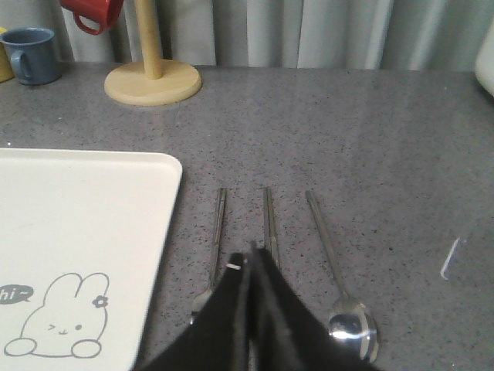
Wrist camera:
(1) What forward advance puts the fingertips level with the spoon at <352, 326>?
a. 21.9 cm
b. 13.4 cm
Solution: b.
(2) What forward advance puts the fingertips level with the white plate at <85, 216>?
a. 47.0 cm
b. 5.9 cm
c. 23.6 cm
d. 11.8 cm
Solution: c.
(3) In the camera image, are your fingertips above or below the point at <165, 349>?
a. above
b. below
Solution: a.
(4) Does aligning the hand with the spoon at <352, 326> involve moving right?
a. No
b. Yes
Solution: b.
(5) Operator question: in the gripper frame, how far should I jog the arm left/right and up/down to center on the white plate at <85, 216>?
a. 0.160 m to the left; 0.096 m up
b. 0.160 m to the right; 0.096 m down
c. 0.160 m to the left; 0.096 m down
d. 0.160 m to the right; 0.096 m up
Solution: c.
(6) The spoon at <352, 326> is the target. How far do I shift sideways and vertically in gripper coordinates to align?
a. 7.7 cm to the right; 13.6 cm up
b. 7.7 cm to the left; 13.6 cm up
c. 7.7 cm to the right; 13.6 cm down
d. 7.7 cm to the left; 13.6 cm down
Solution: c.
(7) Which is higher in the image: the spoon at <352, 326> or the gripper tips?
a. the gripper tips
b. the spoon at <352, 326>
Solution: a.
